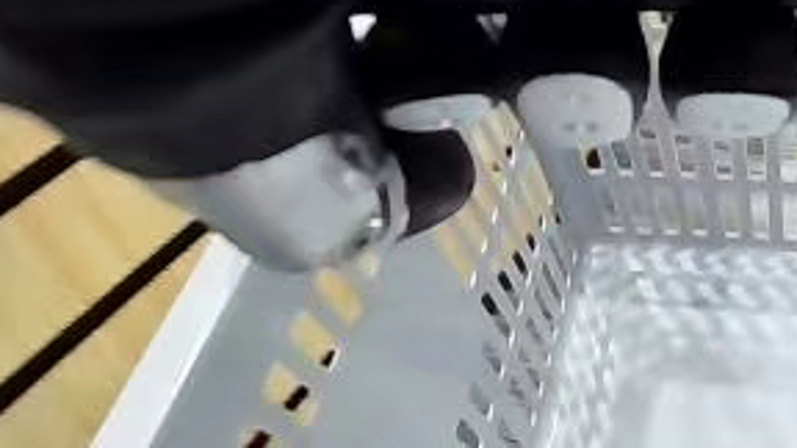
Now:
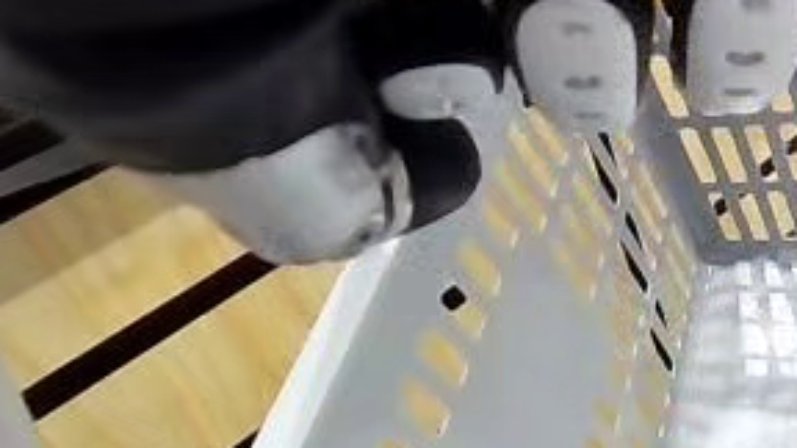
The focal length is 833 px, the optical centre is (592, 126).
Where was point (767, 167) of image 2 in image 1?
hidden
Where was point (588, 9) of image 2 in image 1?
moved
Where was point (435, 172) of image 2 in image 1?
on the gripper
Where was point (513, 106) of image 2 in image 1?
out of view
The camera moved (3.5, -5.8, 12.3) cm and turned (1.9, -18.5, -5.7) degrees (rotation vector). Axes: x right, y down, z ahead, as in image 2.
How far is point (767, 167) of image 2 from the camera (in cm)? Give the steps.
In image 1: hidden, so can't triangulate
Depth by eye: about 36.0 cm
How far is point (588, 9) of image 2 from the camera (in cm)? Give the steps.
In image 1: it moved, so can't triangulate
Depth by eye: about 8.3 cm
